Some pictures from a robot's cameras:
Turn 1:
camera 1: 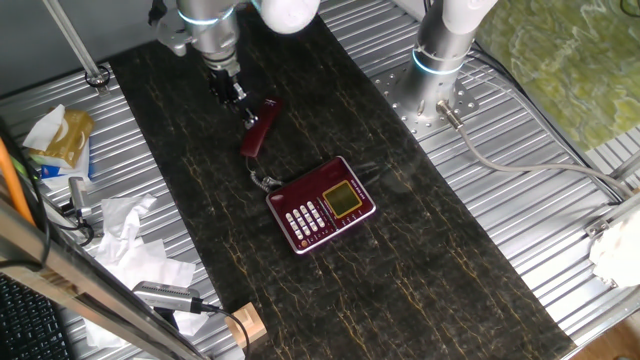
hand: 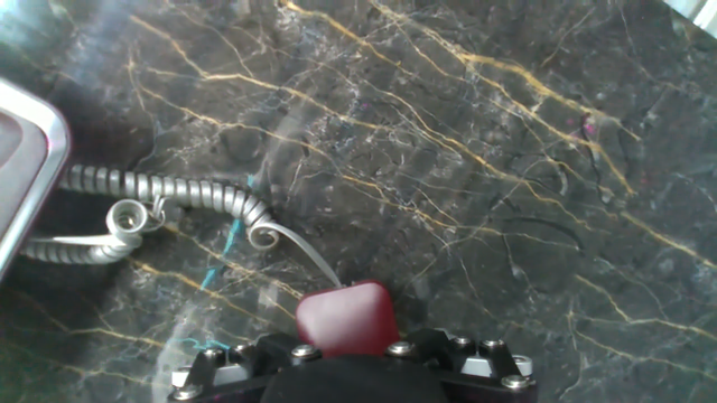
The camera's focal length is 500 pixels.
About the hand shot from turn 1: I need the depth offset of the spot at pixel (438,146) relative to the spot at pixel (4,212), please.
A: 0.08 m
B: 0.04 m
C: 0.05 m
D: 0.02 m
C
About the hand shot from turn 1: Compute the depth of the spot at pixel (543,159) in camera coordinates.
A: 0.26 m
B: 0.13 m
A
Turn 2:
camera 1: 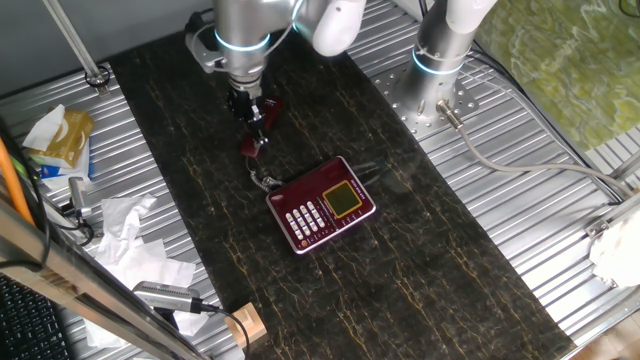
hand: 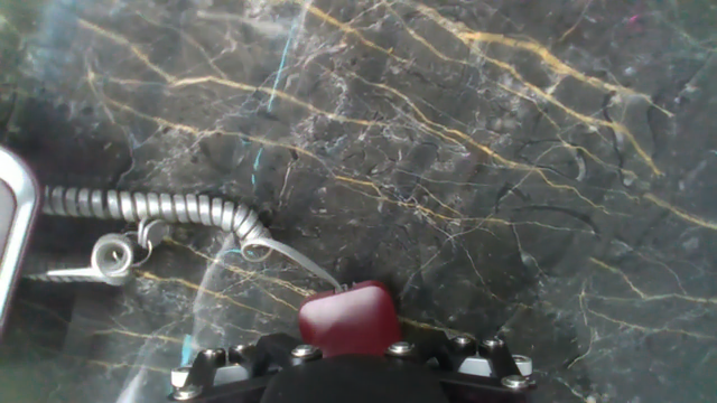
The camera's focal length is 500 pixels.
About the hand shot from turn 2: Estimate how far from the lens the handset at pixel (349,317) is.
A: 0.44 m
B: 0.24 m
B
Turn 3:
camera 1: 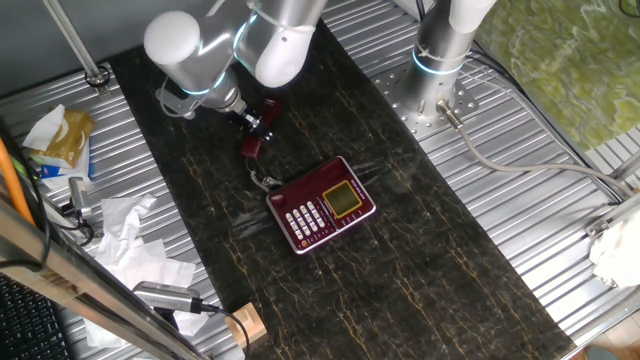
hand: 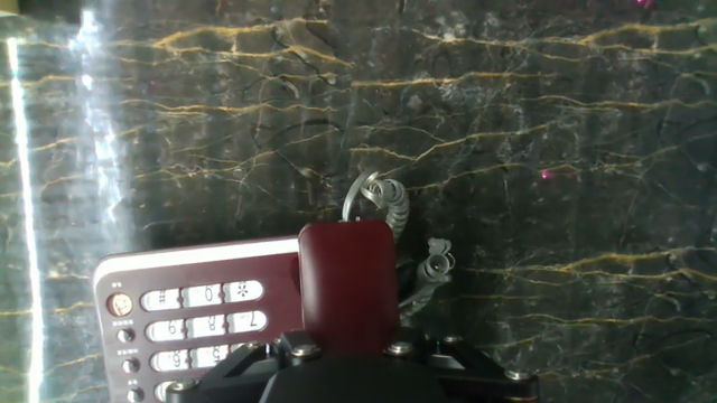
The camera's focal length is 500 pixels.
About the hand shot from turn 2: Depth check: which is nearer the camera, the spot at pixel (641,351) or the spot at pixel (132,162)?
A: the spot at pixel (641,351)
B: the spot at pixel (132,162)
B
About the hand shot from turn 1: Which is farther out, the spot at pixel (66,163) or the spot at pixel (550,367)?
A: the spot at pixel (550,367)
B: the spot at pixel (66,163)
A
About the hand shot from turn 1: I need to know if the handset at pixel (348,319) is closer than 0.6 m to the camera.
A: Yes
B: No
A
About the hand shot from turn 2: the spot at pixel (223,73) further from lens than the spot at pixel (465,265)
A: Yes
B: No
B
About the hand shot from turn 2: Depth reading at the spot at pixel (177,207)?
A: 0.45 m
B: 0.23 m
B
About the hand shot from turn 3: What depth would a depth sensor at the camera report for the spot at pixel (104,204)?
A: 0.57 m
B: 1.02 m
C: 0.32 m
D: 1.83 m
C
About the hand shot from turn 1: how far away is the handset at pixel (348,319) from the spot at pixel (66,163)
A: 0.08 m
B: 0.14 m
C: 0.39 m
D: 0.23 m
B
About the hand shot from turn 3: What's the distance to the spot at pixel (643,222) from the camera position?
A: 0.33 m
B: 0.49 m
A
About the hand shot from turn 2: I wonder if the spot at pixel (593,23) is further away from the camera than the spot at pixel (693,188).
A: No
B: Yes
A
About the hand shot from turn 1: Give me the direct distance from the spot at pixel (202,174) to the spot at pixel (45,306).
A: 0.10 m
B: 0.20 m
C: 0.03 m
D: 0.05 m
A
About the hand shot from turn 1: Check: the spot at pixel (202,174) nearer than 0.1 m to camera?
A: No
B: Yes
A
